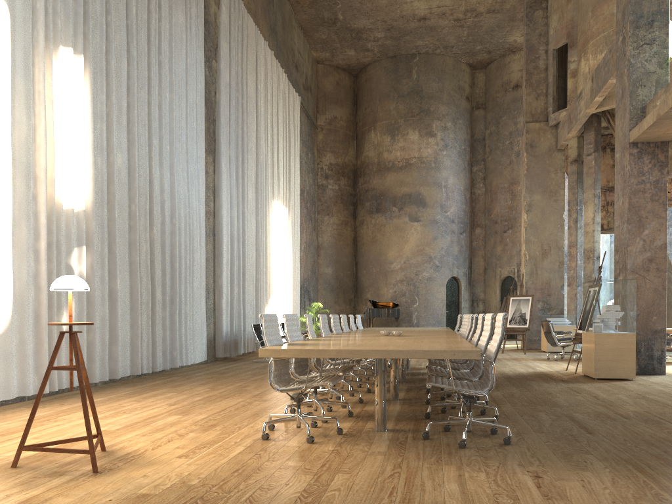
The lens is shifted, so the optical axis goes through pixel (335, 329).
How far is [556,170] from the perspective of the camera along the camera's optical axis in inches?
643

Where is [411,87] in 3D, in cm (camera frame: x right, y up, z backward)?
(304, 979, -2330)

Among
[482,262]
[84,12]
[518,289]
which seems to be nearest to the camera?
[84,12]

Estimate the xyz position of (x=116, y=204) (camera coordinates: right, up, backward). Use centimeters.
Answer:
(-321, 183, -842)

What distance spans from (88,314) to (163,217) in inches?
108

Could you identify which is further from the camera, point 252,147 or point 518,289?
point 518,289

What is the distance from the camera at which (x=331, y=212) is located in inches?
966

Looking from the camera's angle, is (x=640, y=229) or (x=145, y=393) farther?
(x=640, y=229)

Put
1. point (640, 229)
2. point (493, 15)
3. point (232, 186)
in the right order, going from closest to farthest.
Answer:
1. point (640, 229)
2. point (232, 186)
3. point (493, 15)

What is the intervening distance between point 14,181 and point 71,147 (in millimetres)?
1182

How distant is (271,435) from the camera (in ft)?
15.9

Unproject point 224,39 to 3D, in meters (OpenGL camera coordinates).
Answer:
(-2.50, 6.51, -12.91)

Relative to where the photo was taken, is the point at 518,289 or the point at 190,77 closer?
the point at 190,77

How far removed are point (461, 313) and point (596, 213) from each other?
9.27m

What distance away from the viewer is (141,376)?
9.59 metres

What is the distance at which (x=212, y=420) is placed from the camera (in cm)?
555

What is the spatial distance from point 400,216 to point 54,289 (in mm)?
20696

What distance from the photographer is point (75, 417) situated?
5.76 metres

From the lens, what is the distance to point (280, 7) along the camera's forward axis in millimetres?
18347

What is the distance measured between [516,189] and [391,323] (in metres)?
7.32

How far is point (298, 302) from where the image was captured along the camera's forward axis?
2020 centimetres

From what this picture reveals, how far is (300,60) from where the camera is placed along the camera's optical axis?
21181 millimetres

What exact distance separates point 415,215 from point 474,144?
4564 millimetres
